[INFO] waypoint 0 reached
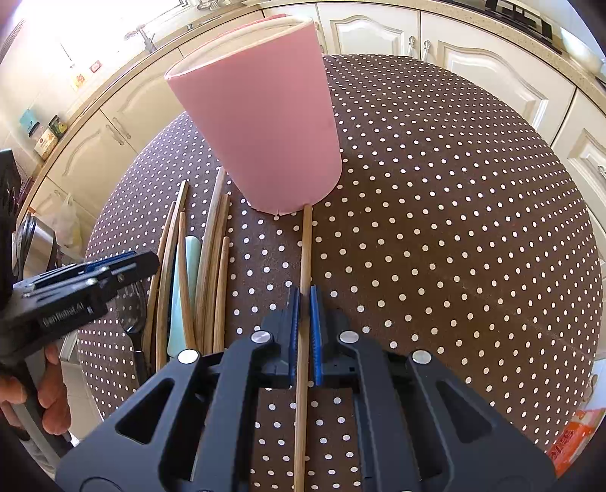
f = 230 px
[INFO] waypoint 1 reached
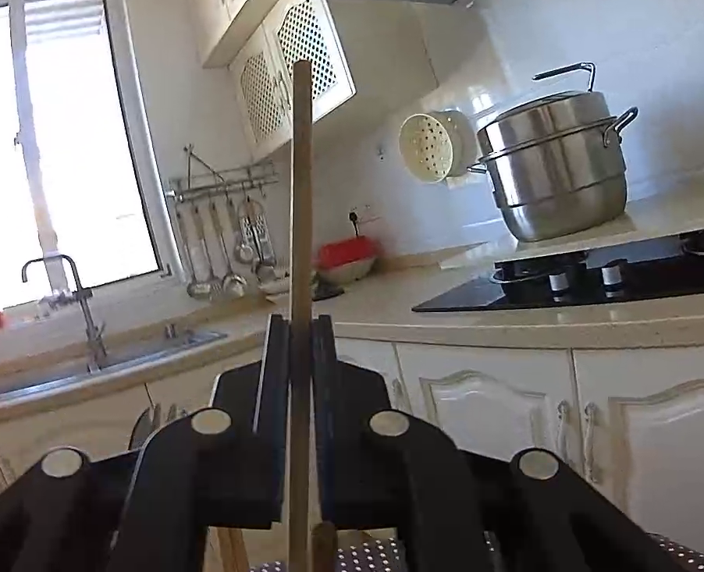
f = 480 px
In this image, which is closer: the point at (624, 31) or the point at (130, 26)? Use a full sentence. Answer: When the point at (624, 31) and the point at (130, 26) are compared by distance to the camera, the closer is the point at (624, 31).
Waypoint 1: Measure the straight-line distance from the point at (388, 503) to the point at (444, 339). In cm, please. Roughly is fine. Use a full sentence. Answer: As the crow flies, the point at (388, 503) to the point at (444, 339) is 77 cm.
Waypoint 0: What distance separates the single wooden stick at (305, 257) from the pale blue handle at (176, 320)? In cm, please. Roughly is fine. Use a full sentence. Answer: The real-world distance between the single wooden stick at (305, 257) and the pale blue handle at (176, 320) is approximately 10 cm.
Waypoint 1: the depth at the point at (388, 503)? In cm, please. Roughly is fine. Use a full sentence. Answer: Along the camera's viewing axis, the point at (388, 503) is 7 cm out.
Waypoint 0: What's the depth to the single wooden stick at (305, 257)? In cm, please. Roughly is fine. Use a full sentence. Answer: Looking through the camera, the single wooden stick at (305, 257) is about 14 cm away.
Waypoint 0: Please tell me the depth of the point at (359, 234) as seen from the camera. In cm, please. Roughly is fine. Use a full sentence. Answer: The point at (359, 234) appears at a camera distance of 14 cm.
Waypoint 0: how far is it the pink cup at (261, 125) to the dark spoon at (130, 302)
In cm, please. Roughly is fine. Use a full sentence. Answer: The 3D distance between the pink cup at (261, 125) and the dark spoon at (130, 302) comes to 16 cm.
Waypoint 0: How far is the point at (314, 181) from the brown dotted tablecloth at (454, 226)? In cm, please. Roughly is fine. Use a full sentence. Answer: Between the point at (314, 181) and the brown dotted tablecloth at (454, 226), the distance is 10 cm.
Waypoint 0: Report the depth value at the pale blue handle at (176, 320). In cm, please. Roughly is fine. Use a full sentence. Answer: Seen from the camera, the pale blue handle at (176, 320) lies at a depth of 13 cm.
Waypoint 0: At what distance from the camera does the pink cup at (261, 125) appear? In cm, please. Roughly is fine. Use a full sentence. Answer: Relative to the camera, the pink cup at (261, 125) sits at a depth of 9 cm.
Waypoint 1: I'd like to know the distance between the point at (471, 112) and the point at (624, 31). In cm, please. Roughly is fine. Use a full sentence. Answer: The real-world distance between the point at (471, 112) and the point at (624, 31) is approximately 54 cm.
